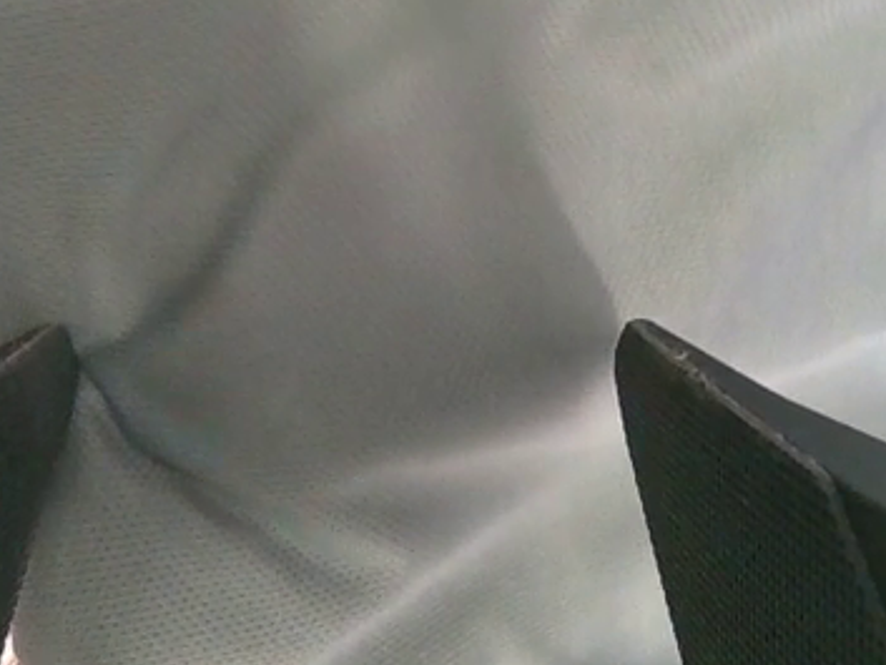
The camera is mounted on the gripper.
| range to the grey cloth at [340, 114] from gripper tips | 3 cm |
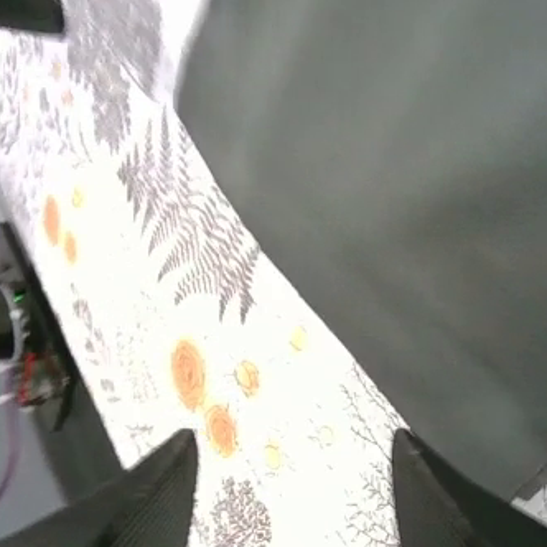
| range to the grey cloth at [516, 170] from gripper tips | 11 cm |
